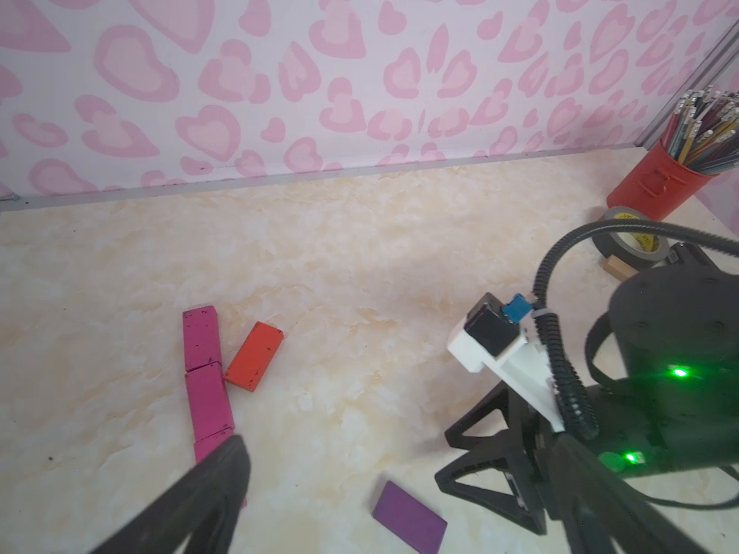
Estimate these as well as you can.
Q1. At a constant speed, which of the purple block seen at (x=207, y=393) or the grey tape roll would the camera reach later if heading straight for it? Format: JSON
A1. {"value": "the grey tape roll"}

Q2. Moving the wood block seen at (x=201, y=320) which way, right or left, would make it less off-centre in the picture? Format: JSON
A2. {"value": "right"}

Q3. If a hand at the photo's centre retreats from the grey tape roll, does it go right or left? Format: JSON
A3. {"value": "left"}

Q4. If you average the pixel positions of the grey tape roll and the orange block seen at (x=256, y=352), is the result to the right or left of the grey tape roll? Format: JSON
A4. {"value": "left"}

Q5. If the two vertical halves of the frame changed places, would the orange block seen at (x=256, y=352) be found to the right of the centre line? Format: JSON
A5. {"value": "yes"}

Q6. Should the photographer's focus distance for the grey tape roll be set farther or nearer compared with that for the purple block seen at (x=207, y=393)? Format: JSON
A6. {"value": "farther"}

